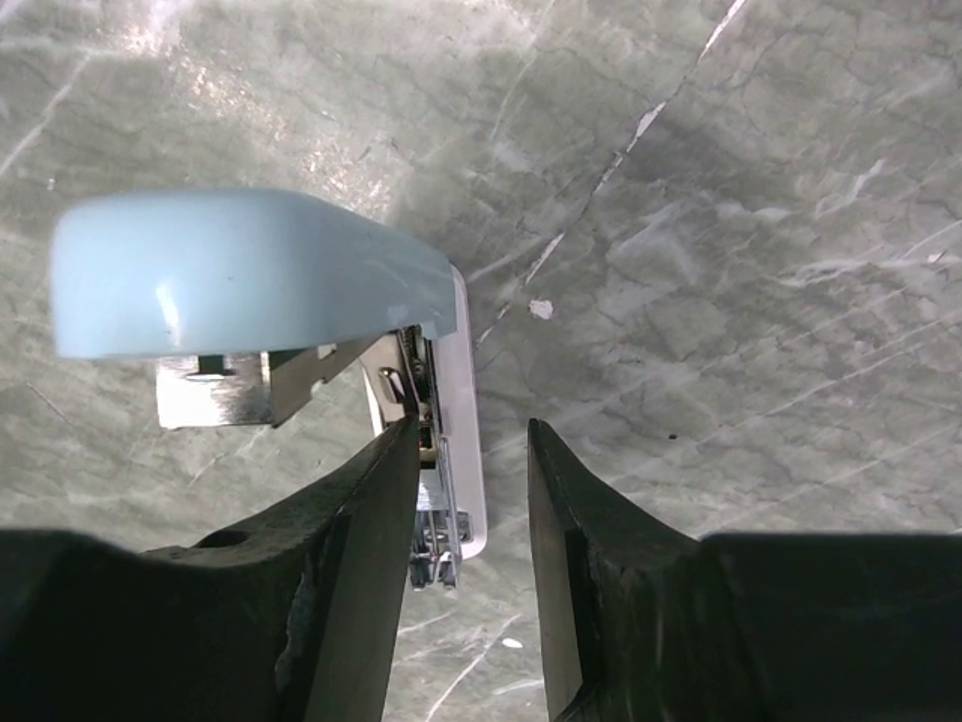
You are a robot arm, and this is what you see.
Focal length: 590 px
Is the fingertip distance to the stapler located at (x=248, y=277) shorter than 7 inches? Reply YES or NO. YES
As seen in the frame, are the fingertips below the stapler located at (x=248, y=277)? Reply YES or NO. YES
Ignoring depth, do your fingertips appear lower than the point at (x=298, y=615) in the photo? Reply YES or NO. NO
